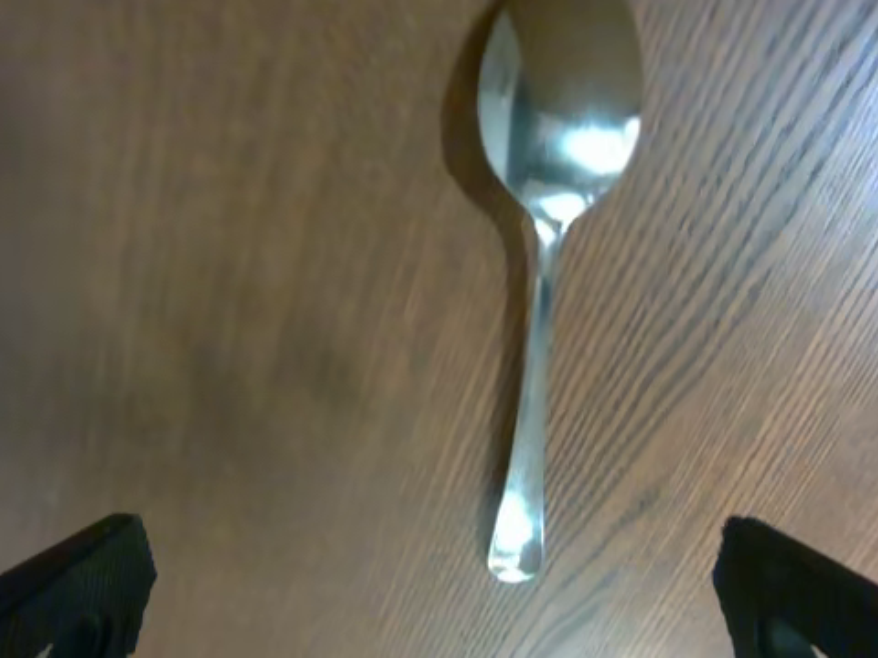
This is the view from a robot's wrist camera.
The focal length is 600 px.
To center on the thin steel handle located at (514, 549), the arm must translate right.
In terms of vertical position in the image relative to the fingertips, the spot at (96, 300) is further up.
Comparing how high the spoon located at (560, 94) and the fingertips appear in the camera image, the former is higher.
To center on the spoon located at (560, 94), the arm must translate right.
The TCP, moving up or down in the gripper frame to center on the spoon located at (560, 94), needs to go 0.06 m up.
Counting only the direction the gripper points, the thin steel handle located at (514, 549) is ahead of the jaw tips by 0.08 m.
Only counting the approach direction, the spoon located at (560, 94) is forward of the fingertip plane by 0.10 m.
